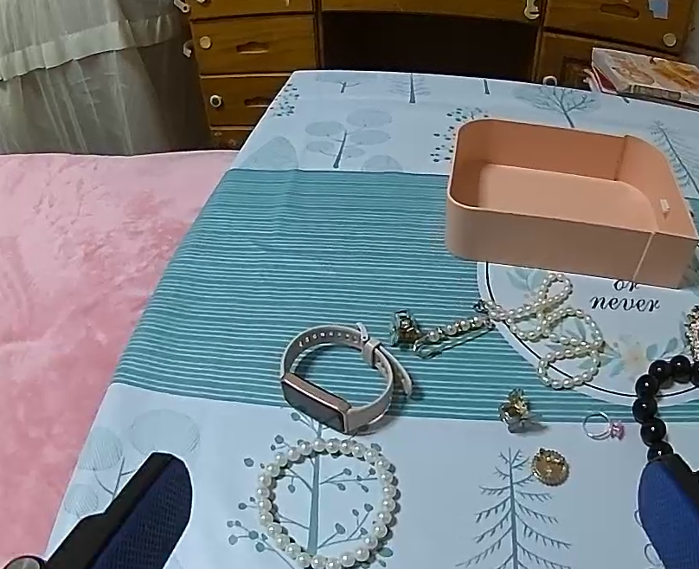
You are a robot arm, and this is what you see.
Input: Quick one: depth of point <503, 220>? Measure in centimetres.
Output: 33.4
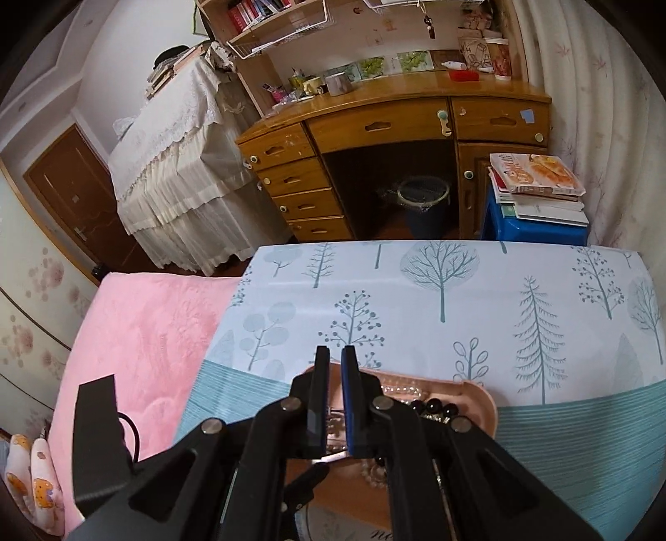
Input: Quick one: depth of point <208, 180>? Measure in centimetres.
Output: 98.6
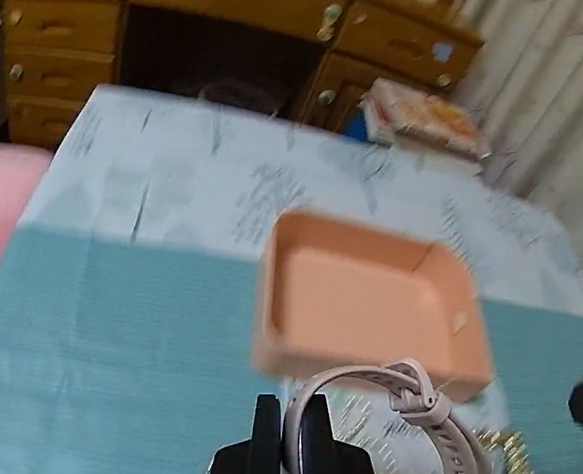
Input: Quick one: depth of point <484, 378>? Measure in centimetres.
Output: 30.1
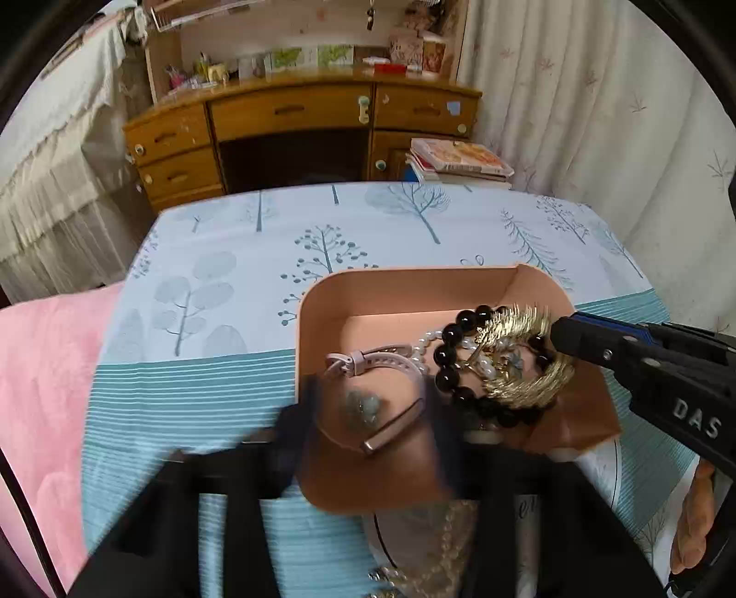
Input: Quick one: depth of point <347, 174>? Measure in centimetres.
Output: 110.5
